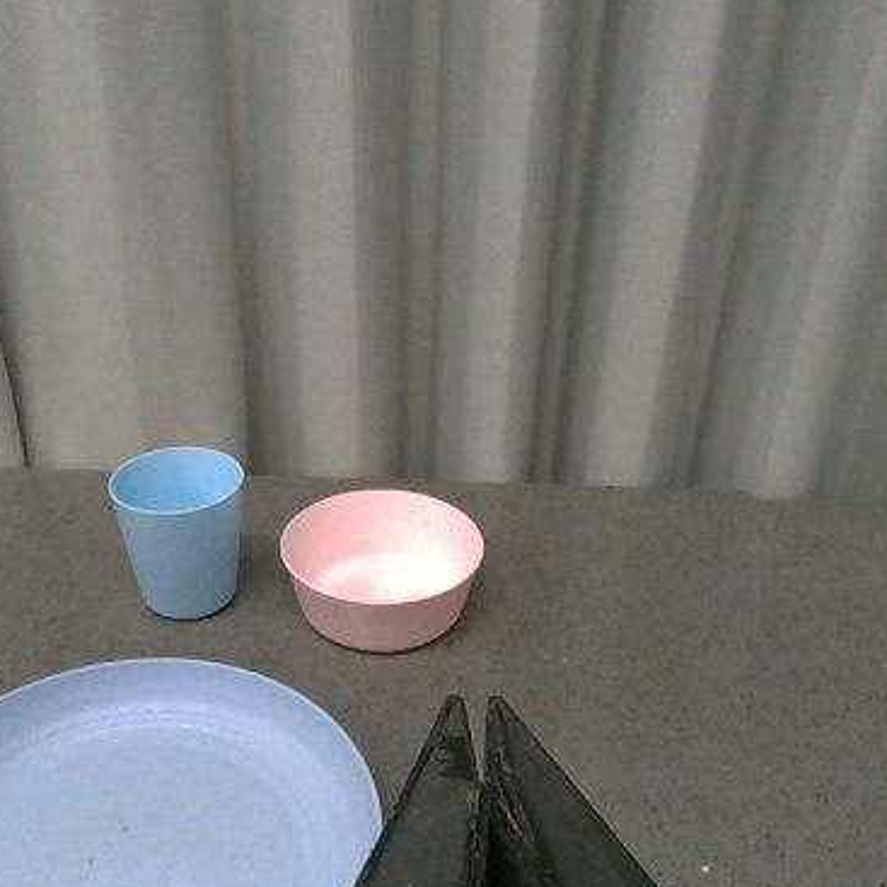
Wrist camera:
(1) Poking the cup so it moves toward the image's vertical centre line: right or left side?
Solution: left
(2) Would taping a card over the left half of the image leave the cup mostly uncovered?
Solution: no
